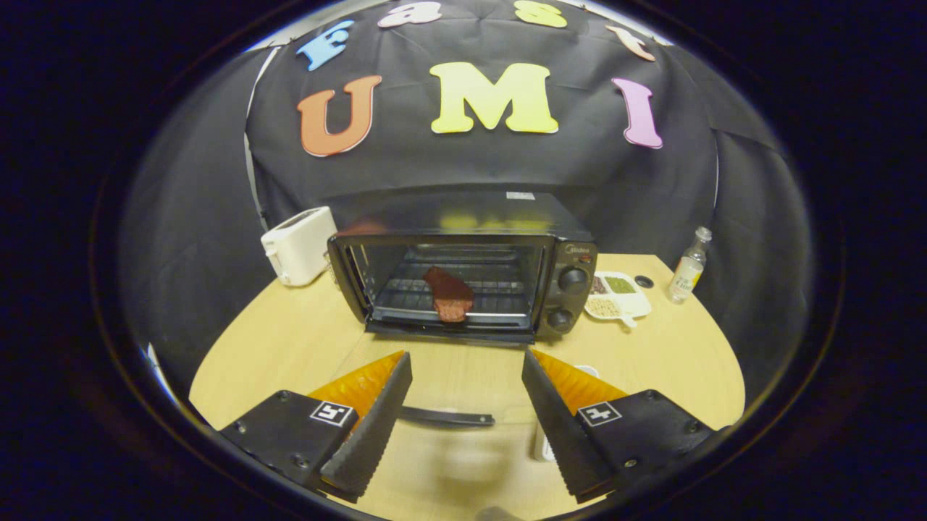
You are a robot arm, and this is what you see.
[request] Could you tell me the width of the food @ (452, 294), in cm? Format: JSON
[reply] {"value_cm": 5.6}
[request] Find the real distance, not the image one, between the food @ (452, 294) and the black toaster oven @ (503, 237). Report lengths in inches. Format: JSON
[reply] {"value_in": 5.6}
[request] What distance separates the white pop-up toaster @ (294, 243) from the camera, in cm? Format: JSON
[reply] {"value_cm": 41.9}
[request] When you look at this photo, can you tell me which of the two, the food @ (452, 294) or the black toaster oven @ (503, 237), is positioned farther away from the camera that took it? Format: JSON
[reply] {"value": "food"}
